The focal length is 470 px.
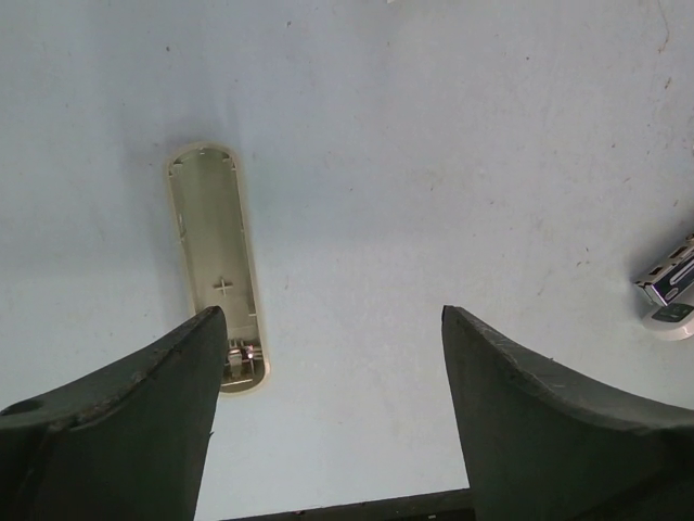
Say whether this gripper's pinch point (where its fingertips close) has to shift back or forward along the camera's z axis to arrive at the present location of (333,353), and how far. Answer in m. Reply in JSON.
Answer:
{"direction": "forward", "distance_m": 0.074}

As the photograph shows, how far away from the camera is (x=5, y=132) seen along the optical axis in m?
0.174

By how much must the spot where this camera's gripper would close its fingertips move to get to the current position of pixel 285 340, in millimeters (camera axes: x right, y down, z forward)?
(-24, 19, 67)

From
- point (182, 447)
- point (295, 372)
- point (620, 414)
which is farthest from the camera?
point (295, 372)

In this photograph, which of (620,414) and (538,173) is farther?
(538,173)

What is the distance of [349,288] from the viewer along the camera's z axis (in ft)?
0.719

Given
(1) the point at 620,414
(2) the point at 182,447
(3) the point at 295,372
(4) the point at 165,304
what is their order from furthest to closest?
(3) the point at 295,372, (4) the point at 165,304, (2) the point at 182,447, (1) the point at 620,414

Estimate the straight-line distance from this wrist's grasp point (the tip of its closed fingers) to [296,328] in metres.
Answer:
0.071

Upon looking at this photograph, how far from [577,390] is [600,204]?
0.192m

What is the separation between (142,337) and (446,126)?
0.165 metres

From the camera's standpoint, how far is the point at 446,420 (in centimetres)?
24.6

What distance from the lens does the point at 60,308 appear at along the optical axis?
0.626 feet

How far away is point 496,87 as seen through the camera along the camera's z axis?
0.712 ft

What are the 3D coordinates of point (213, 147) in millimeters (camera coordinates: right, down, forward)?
(-56, -47, 192)

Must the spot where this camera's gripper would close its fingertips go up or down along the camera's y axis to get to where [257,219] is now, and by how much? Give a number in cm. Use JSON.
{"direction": "up", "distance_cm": 3.6}

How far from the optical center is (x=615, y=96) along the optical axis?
23.3 centimetres

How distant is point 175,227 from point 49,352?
7.5 centimetres

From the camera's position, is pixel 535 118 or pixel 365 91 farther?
pixel 535 118

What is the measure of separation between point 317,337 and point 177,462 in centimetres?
12.0

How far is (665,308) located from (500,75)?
0.151 meters

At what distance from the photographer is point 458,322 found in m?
0.131

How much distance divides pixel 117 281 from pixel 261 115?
9.3cm

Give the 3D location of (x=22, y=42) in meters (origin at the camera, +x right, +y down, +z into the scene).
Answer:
(-0.121, -0.081, 0.170)

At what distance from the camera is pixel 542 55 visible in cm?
21.9

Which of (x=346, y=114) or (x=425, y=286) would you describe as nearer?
(x=346, y=114)

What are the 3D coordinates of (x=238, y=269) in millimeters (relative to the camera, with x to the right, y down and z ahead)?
(-48, 4, 205)

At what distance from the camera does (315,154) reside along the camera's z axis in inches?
8.01
